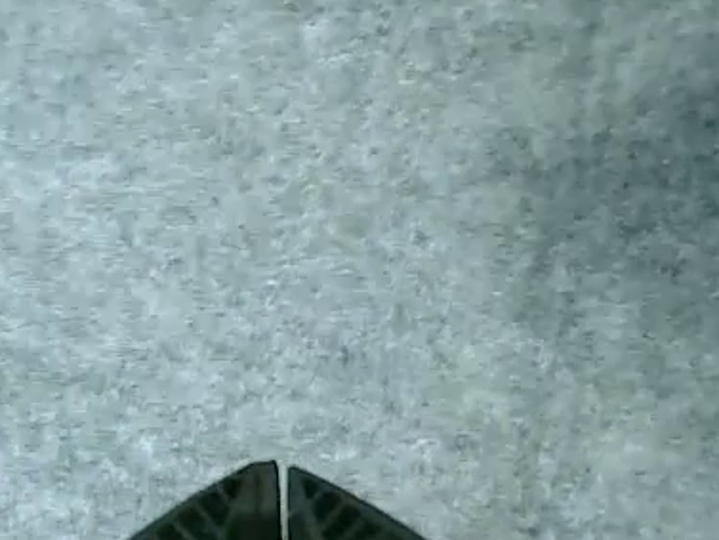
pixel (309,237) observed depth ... 21 centimetres.
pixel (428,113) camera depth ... 20 centimetres.
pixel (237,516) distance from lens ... 12 centimetres.
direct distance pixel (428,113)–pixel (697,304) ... 7 centimetres.
